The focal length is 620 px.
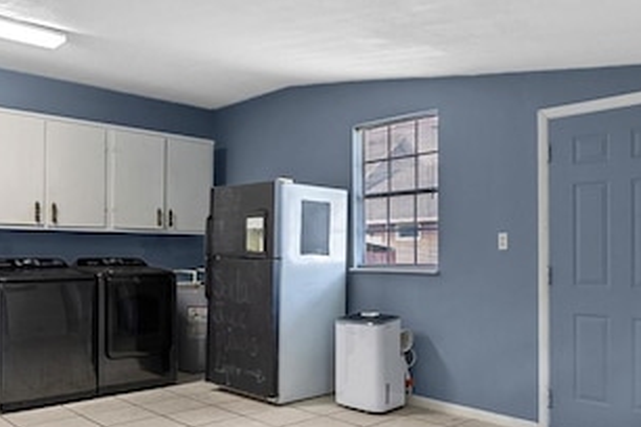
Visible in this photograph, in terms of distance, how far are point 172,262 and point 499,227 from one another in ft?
11.9

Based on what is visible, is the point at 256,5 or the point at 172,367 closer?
the point at 256,5

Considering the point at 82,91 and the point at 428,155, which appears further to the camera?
the point at 82,91

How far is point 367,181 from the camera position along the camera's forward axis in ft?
17.8

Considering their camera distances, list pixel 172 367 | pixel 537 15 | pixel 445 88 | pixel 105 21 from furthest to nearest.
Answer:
1. pixel 172 367
2. pixel 445 88
3. pixel 105 21
4. pixel 537 15

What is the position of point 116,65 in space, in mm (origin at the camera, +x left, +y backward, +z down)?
(1641, -5212, -1188)

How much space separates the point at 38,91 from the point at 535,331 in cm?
469

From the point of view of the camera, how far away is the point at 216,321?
5.36m

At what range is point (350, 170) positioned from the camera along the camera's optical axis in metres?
5.44

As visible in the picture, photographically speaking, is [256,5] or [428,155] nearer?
[256,5]

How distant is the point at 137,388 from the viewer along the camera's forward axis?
5.38 meters

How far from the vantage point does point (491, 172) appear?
445 centimetres

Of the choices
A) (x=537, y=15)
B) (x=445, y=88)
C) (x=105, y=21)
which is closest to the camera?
(x=537, y=15)

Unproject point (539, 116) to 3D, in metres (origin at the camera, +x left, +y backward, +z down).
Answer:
(-1.52, -4.18, -0.66)

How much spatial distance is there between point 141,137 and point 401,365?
3.30 m

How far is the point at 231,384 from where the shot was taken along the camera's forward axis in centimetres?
520

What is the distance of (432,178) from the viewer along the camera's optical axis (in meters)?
4.90

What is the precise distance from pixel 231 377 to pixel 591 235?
3098 mm

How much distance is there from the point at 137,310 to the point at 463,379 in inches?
112

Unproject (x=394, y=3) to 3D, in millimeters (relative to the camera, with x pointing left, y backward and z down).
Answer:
(-396, -3223, -1081)

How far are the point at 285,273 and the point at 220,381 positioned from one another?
1219 mm

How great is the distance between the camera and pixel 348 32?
3832 millimetres

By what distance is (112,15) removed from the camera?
3901 mm
